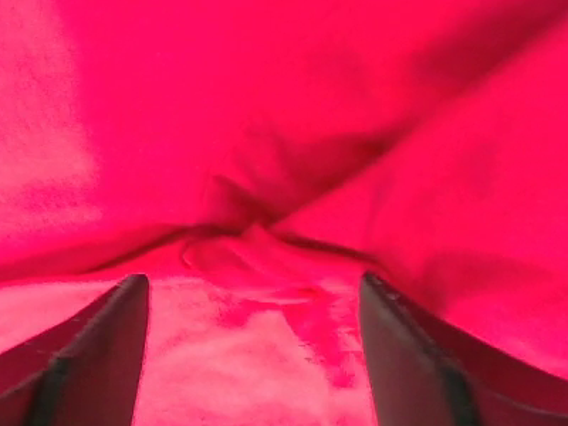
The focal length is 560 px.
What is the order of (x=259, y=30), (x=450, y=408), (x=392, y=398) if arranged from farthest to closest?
(x=259, y=30) → (x=392, y=398) → (x=450, y=408)

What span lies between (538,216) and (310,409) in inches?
3.97

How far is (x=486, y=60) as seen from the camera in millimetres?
131

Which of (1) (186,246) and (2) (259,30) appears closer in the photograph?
(2) (259,30)

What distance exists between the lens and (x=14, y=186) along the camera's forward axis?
0.168 metres

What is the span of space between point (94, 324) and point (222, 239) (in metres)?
0.064

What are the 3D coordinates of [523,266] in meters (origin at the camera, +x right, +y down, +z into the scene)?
(0.064, 0.014, 0.150)

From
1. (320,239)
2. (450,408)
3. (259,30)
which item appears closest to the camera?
(450,408)

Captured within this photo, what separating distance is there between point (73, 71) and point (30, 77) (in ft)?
0.042

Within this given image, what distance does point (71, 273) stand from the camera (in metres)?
0.183

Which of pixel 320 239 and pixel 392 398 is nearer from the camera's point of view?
pixel 392 398

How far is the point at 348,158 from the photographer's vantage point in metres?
0.149

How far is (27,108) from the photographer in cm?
15.4

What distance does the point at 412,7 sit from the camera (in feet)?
0.417

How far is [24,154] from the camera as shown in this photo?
0.531 ft

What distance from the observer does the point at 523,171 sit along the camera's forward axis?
0.453 ft

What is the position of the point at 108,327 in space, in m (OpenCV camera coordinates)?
(-0.035, 0.023, 0.109)

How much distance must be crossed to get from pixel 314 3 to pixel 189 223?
0.241 ft

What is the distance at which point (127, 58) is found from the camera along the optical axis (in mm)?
143

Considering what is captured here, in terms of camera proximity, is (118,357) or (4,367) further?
(118,357)

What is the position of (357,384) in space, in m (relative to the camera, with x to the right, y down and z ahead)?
(0.024, 0.056, 0.183)

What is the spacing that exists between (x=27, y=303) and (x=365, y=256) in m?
0.117

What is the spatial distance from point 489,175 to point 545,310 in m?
0.046
